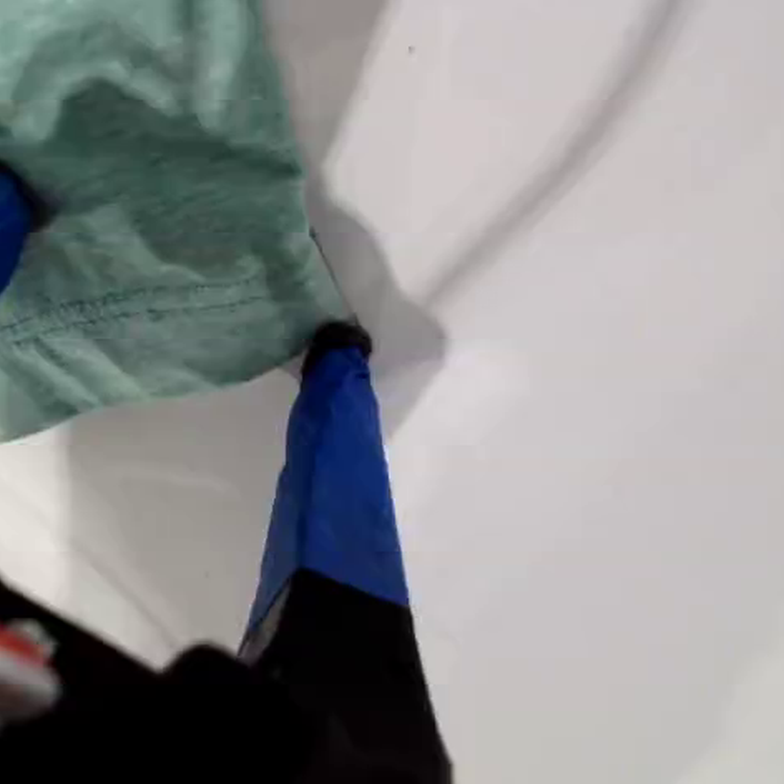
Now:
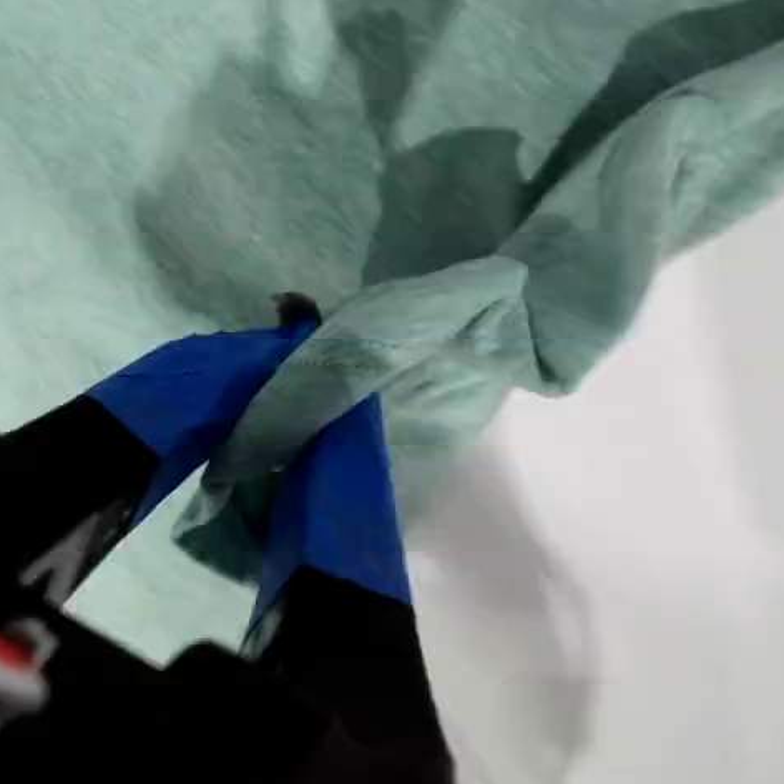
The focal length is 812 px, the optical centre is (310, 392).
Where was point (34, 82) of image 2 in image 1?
out of view
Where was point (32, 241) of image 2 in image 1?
out of view
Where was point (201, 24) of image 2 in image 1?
out of view
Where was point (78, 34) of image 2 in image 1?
out of view
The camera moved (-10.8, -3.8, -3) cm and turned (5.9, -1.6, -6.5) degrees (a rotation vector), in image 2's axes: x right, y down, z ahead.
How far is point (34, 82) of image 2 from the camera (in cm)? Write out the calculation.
Match in image 1: out of view, so can't triangulate
Depth by eye ≈ 22.3 cm
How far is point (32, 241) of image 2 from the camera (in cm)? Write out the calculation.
Match in image 1: out of view, so can't triangulate
Depth by eye ≈ 24.4 cm
